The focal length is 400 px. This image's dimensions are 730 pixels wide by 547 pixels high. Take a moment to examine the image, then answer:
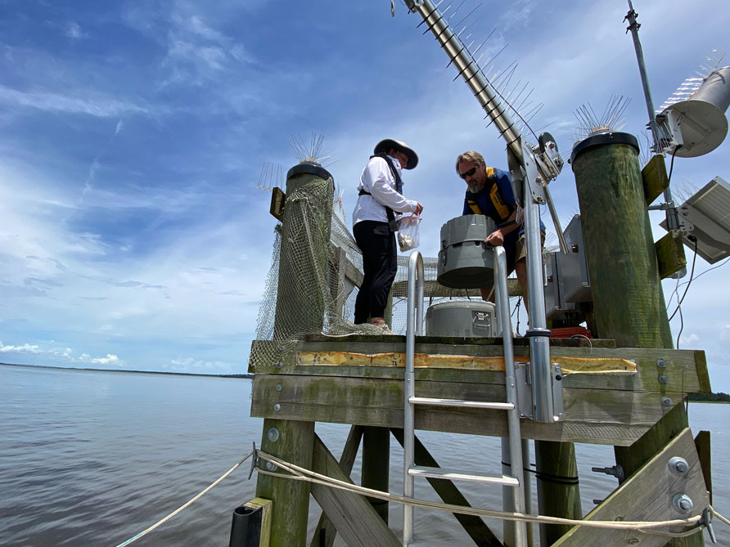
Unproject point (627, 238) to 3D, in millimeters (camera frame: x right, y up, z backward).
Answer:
(1781, 238, -2677)

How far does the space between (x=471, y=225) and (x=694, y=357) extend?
1.76 meters

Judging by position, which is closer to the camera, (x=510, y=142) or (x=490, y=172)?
(x=510, y=142)

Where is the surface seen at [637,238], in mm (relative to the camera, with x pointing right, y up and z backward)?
(1854, 238, -2677)

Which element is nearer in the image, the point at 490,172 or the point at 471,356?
the point at 471,356

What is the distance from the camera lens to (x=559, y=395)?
2257 millimetres

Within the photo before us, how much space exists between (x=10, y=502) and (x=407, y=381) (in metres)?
8.15

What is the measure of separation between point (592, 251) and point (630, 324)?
57cm

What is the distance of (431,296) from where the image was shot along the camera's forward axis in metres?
5.62

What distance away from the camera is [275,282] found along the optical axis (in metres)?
3.42

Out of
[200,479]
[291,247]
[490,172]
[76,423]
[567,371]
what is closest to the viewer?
[567,371]

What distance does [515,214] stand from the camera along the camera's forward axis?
12.0ft

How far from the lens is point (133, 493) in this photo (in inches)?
301

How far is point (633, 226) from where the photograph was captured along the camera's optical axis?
2.69m

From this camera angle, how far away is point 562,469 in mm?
3742

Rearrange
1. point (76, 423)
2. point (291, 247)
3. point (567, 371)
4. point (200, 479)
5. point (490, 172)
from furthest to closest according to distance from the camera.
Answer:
point (76, 423)
point (200, 479)
point (490, 172)
point (291, 247)
point (567, 371)

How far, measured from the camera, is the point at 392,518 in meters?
6.77

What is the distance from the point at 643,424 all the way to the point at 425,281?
3.75 m

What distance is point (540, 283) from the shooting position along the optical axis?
2344 mm

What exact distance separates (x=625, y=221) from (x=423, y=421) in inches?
75.7

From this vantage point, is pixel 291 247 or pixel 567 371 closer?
pixel 567 371

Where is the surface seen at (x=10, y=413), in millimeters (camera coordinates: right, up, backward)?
(-15227, -6015, -17827)

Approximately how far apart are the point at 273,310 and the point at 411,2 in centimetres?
245
